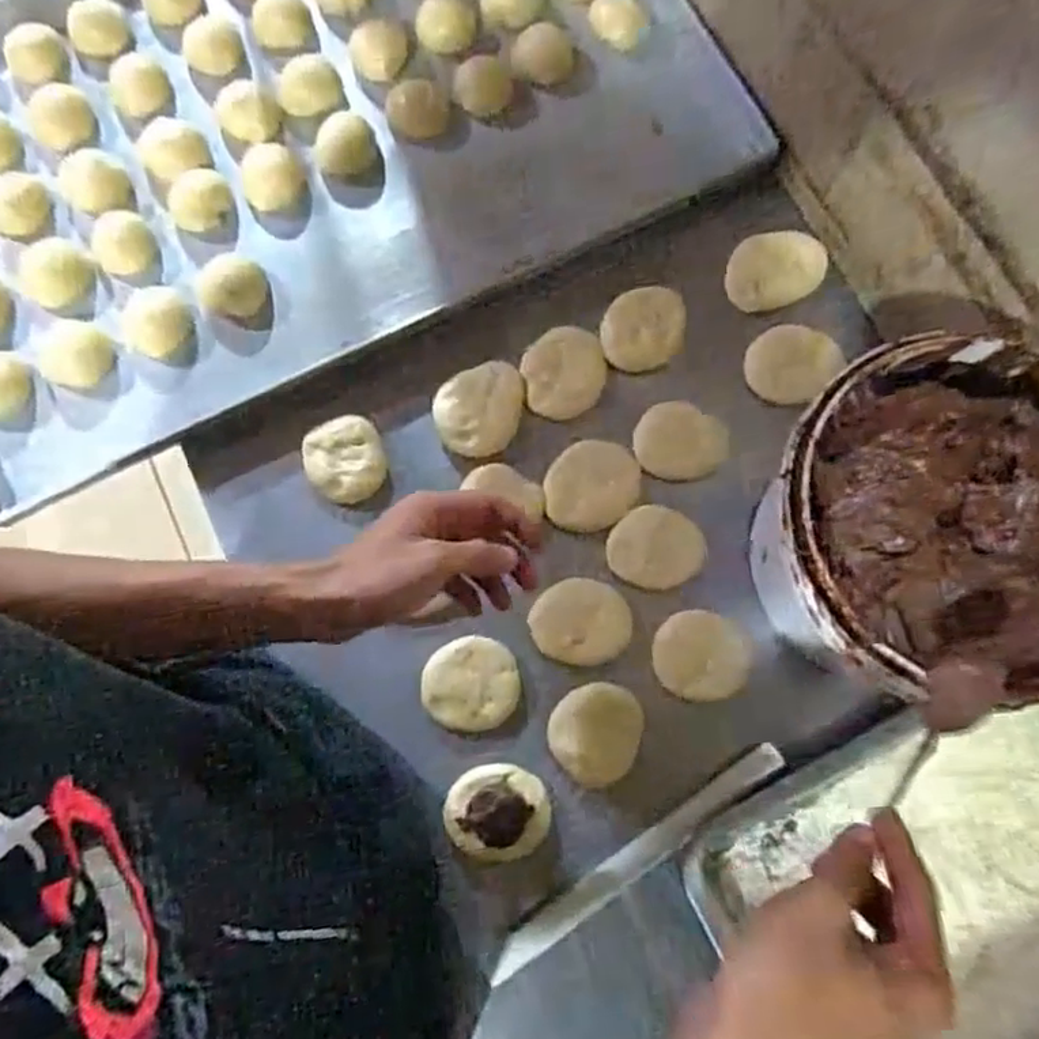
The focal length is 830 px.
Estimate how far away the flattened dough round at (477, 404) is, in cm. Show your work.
Edges: (484, 362), (483, 459)
Physical size ≈ 7.7 cm
Apparent size = √((484 - 483)² + (459 - 362)²) = 97 px
Distance from the camera = focal length × physical size / apparent size = 830 × 7.7 / 97 = 65.9 cm
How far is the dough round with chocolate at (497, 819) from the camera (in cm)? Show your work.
Edges: (442, 812), (552, 812)
Physical size ≈ 7.8 cm
Apparent size = 552 - 442 = 110 px
Distance from the camera = focal length × physical size / apparent size = 830 × 7.8 / 110 = 58.9 cm
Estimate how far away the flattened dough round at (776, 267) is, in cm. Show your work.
Edges: (725, 271), (827, 271)
Physical size ≈ 8.6 cm
Apparent size = 827 - 725 = 102 px
Distance from the camera = focal length × physical size / apparent size = 830 × 8.6 / 102 = 70.0 cm
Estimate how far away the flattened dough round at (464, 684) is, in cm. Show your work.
Edges: (420, 686), (522, 686)
Physical size ≈ 7.6 cm
Apparent size = 522 - 420 = 102 px
Distance from the camera = focal length × physical size / apparent size = 830 × 7.6 / 102 = 61.8 cm
